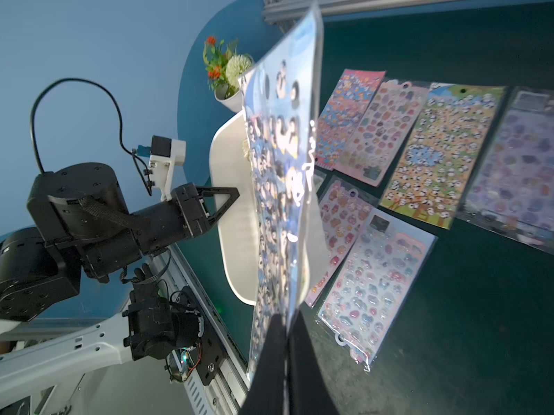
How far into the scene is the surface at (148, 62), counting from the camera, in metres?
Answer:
0.538 metres
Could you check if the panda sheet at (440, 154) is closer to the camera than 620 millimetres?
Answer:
Yes
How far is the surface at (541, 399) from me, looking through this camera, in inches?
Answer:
9.5 inches
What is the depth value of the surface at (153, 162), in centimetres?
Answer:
31.9 centimetres
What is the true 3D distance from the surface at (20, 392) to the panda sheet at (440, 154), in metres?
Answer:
0.687 metres
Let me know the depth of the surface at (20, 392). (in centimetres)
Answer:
33.3 centimetres
